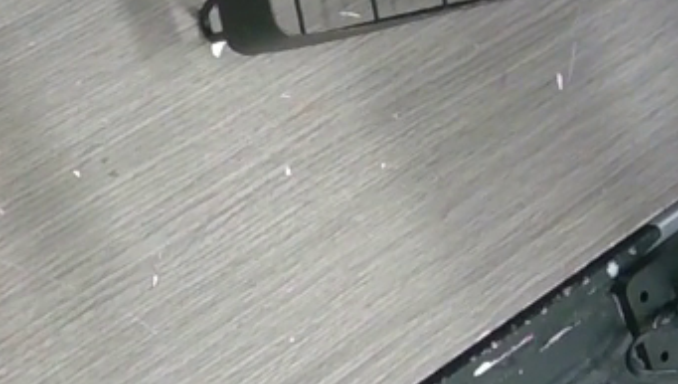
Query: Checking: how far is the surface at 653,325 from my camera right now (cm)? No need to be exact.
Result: Around 49 centimeters
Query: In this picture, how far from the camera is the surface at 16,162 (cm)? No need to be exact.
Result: Around 34 centimeters
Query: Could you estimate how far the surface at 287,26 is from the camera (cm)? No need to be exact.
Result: Around 39 centimeters
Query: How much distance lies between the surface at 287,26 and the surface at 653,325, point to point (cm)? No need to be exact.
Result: Around 27 centimeters
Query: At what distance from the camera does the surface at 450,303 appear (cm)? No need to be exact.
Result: Around 44 centimeters
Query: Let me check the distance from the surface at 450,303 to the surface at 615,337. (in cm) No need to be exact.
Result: Around 11 centimeters
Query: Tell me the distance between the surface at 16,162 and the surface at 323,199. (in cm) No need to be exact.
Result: Around 14 centimeters
